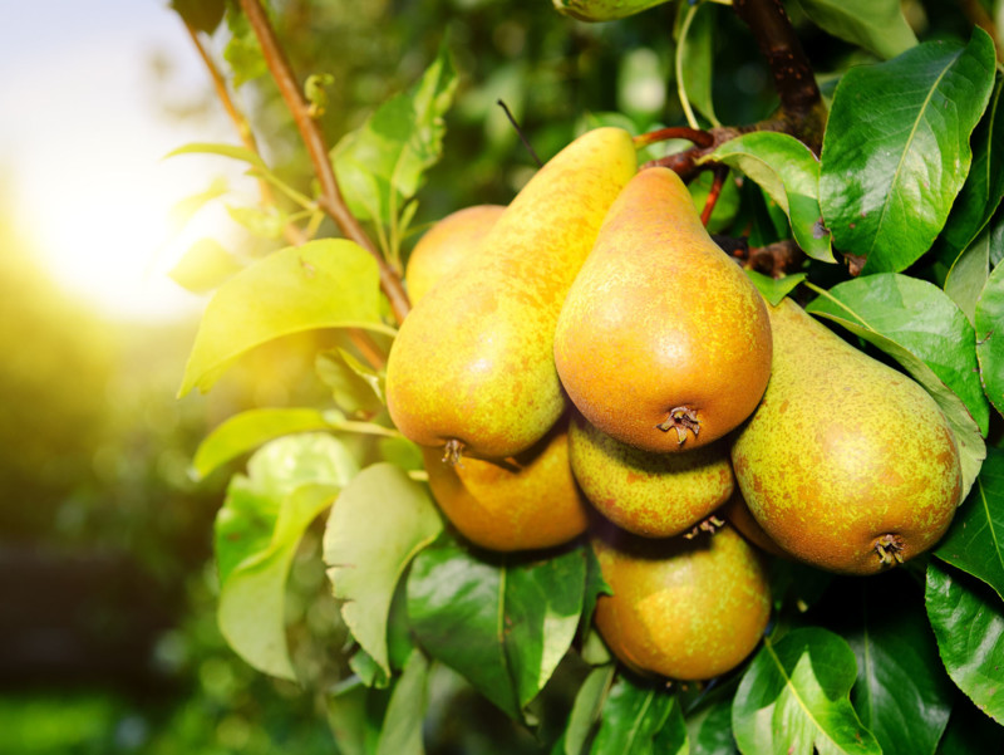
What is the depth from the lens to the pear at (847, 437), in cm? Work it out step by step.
Edge pixels: (794, 302), (795, 558)
Actual span across the view: about 6.6 cm
Span in the image = sqrt((795 - 794)^2 + (558 - 302)^2) = 256 px
Focal length: about 1270 px
Depth = focal length * actual span / span in the image = 1270 * 6.6 / 256 = 32.7 cm
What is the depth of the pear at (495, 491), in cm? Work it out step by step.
Edge pixels: (439, 506), (577, 484)
Actual span across the view: about 4.2 cm
Span in the image = sqrt((577 - 439)^2 + (506 - 484)^2) = 140 px
Depth = focal length * actual span / span in the image = 1270 * 4.2 / 140 = 38.1 cm
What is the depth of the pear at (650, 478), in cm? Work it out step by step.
Edge pixels: (569, 453), (733, 491)
Actual span across the view: about 4.6 cm
Span in the image = sqrt((733 - 569)^2 + (491 - 453)^2) = 168 px
Depth = focal length * actual span / span in the image = 1270 * 4.6 / 168 = 34.8 cm
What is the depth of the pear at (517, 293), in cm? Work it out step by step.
Edge pixels: (593, 129), (494, 460)
Actual span across the view: about 9.4 cm
Span in the image = sqrt((593 - 494)^2 + (460 - 129)^2) = 345 px
Depth = focal length * actual span / span in the image = 1270 * 9.4 / 345 = 34.6 cm
